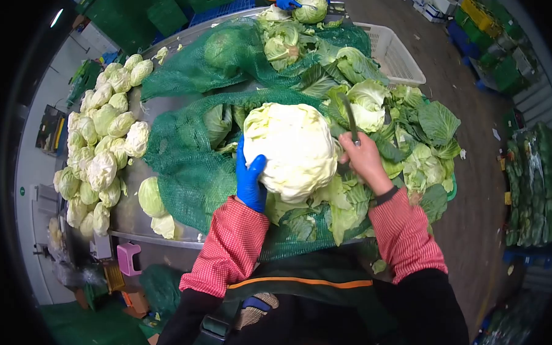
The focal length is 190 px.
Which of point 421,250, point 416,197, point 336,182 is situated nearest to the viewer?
point 421,250

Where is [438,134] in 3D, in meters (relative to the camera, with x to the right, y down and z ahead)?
(0.575, -0.139, 0.472)

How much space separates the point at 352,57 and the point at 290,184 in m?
0.461

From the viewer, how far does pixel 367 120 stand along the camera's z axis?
18.55 inches

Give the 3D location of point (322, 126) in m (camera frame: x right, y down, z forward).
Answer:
(0.075, -0.075, 0.295)

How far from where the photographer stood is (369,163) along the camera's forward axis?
33.3 cm

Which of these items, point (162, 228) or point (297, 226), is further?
point (162, 228)

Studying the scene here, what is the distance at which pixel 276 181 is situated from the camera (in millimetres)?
318

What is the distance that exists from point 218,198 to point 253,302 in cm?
29.1

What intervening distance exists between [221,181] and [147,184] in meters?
0.307

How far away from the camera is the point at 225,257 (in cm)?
29.6

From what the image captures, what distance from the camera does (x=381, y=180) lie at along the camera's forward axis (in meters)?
0.317

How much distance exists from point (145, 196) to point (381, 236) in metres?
0.689

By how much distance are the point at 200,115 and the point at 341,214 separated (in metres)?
0.464

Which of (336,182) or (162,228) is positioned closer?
(336,182)

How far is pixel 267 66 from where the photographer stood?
0.562m

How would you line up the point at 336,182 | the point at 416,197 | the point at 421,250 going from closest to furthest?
the point at 421,250 < the point at 336,182 < the point at 416,197

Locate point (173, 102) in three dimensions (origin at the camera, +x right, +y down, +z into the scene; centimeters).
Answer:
(-46.1, -30.7, 70.3)

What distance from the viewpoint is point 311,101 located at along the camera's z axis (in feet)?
1.706

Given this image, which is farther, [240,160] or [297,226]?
[297,226]

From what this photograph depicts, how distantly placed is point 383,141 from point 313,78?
0.318 metres

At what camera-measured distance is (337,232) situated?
41.7 cm

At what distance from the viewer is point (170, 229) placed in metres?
0.560
